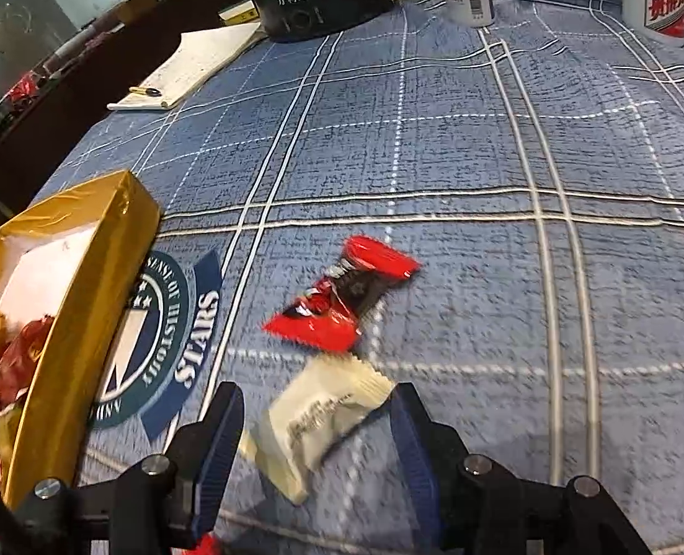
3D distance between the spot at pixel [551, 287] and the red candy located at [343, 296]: 85 millimetres
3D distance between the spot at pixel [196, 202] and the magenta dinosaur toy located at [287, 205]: Not in view
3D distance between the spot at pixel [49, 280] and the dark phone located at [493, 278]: Dark phone not found
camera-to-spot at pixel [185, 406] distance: 154 millimetres
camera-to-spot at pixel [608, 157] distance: 163 millimetres
